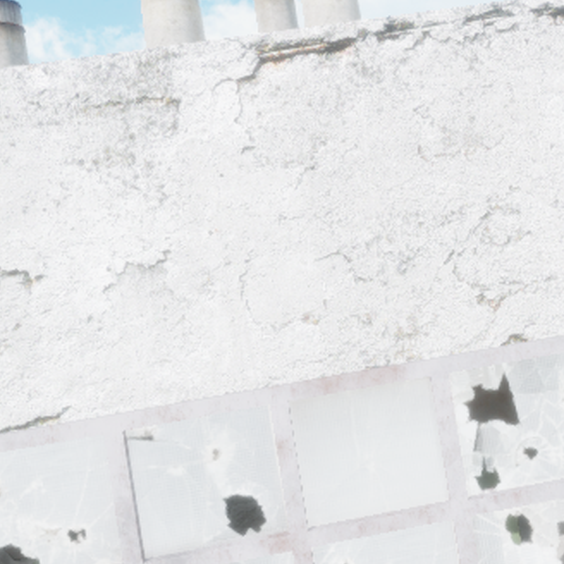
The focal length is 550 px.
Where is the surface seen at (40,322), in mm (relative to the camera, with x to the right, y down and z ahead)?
(-1834, 276, 4663)

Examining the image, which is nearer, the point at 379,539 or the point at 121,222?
the point at 121,222

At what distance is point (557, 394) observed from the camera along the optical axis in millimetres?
10899

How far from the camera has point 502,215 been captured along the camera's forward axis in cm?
427

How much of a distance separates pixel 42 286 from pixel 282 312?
1.88 metres

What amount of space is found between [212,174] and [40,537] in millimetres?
10151

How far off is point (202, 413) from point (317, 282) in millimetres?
1378

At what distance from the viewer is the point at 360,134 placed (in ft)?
14.1

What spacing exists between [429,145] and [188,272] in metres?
2.18

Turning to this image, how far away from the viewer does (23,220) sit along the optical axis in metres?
4.60

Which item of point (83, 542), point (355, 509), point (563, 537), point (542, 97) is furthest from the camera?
point (355, 509)

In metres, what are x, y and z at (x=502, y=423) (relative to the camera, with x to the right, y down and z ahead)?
(4.48, 2.82, 10.96)

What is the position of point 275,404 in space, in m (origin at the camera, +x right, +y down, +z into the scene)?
(-0.02, 0.96, 4.61)

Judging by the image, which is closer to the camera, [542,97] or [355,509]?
[542,97]

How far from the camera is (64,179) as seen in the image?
4.54m

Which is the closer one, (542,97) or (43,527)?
(542,97)

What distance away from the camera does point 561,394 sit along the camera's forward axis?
427 inches

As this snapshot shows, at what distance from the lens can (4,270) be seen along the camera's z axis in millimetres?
4647

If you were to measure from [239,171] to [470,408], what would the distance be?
8.48 metres

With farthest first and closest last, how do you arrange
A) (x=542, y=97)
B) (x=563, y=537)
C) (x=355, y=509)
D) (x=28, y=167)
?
(x=355, y=509) > (x=563, y=537) > (x=28, y=167) > (x=542, y=97)

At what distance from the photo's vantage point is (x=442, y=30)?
4.15 meters

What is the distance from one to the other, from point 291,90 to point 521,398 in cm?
859

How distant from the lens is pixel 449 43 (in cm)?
416
